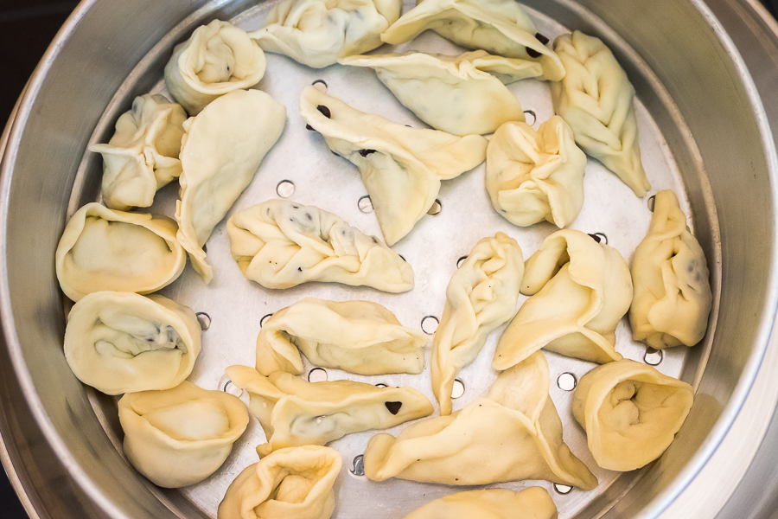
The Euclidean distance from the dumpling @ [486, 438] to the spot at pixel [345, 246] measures 95mm.
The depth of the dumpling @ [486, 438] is 336mm.
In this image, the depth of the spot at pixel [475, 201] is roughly 378mm.
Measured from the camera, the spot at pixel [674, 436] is 333mm away.
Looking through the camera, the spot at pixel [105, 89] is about 372mm away.
